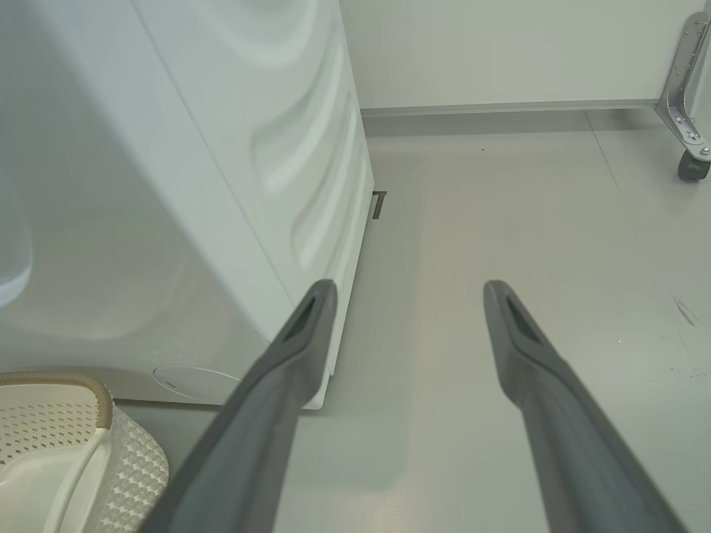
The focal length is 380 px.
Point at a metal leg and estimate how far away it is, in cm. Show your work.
Pixel: (675, 103)
Edge pixels: (684, 178), (695, 13)
Apparent span = √((695 - 684)² + (178 - 13)²) = 165 px
Real span ≈ 28.5 cm
Distance from the camera = focal length × real span / apparent span = 380 × 28.5 / 165 = 65.6 cm
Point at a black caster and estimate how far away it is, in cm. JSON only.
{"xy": [692, 168], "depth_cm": 65.3}
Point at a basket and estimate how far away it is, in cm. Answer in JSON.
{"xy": [32, 461], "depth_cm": 47.0}
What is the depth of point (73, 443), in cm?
46.4
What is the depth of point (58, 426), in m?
0.442
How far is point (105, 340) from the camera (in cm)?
35.0
